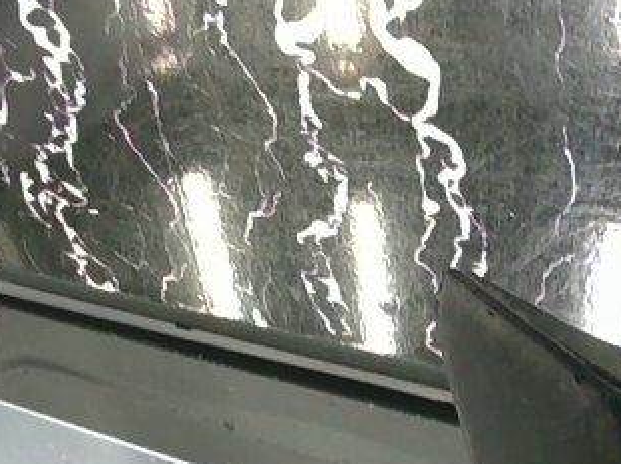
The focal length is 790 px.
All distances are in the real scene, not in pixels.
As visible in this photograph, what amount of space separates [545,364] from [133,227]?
34.1 centimetres

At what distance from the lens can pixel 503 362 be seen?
4.83 inches

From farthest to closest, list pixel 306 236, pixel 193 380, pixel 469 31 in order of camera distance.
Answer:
pixel 193 380, pixel 306 236, pixel 469 31

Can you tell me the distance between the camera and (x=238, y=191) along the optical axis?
37.5 cm

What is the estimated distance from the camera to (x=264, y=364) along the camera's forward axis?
1.514 ft

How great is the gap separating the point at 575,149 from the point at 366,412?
212 millimetres

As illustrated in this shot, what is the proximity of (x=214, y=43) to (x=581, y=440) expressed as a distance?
0.258 meters

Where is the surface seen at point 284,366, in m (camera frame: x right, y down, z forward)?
(-0.016, 0.076, 0.456)

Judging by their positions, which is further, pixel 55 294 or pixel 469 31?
pixel 55 294

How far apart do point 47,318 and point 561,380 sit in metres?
0.470

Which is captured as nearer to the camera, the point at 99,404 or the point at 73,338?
the point at 73,338

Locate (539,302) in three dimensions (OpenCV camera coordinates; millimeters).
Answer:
(97, 30, 353)

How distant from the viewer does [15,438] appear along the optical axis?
0.672 m

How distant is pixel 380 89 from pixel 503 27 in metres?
0.054

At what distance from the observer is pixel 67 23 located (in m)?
0.344

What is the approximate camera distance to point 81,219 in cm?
43.7

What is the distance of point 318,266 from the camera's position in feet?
1.277

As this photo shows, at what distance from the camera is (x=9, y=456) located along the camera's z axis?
0.703m

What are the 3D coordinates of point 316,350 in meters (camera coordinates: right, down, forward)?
(0.002, 0.064, 0.434)

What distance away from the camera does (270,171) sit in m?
0.359

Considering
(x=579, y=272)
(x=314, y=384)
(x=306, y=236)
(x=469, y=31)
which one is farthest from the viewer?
(x=314, y=384)

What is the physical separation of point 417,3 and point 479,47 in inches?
1.06

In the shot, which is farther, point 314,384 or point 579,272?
point 314,384
